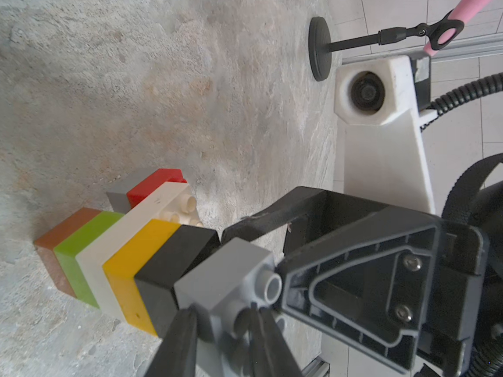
Only counting the approach direction, the brown brick at pixel [64, 235] is forward of the fingertip plane by 49 millimeters.
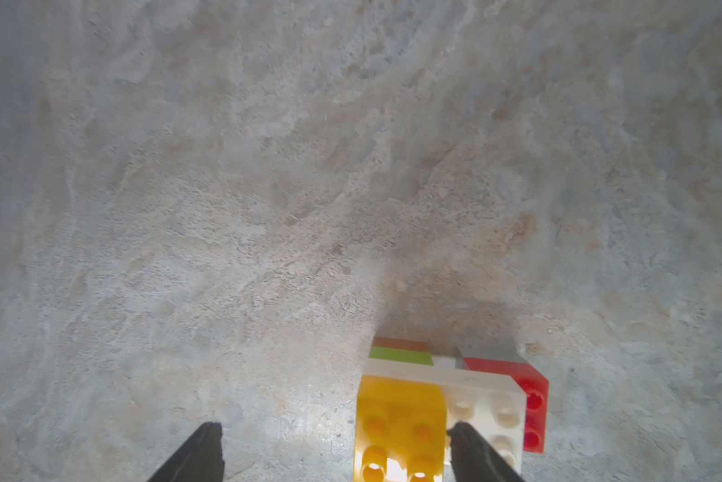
Only counting the approach direction, the yellow brick at pixel [398, 425] is forward of the fingertip plane by 16 millimeters.
